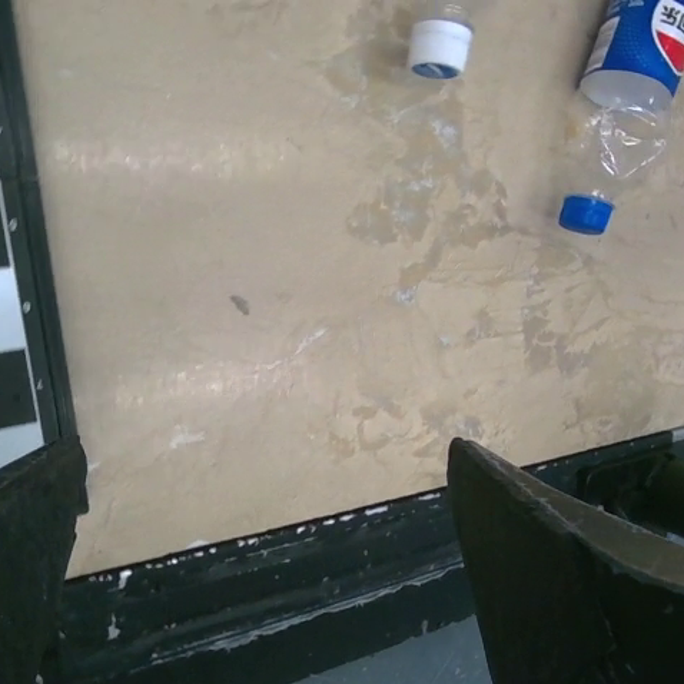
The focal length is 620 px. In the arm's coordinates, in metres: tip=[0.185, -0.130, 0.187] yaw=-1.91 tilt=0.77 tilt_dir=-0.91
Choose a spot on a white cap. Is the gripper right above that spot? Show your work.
White cap: pixel (442, 36)
Where the gripper would land: (110, 328)
Error right in the image: about 0.163 m
Error up in the image: about 0.145 m
Image right, in the arm's axes = (cos(yaw), sin(yaw)) = (cos(-1.91), sin(-1.91)) = (-0.333, -0.943)
Image up, in the arm's axes = (-sin(yaw), cos(yaw)) = (0.943, -0.333)
Move = error right * image right + error up * image up = 0.163 * (-0.333, -0.943) + 0.145 * (0.943, -0.333) = (0.082, -0.202) m
New position = tip + move = (0.185, -0.130) + (0.082, -0.202) = (0.267, -0.332) m
Distance to move = sqrt(0.082^2 + (-0.202)^2) = 0.218 m
Lined up (within 0.02 m)? 0.218 >= 0.02, so no
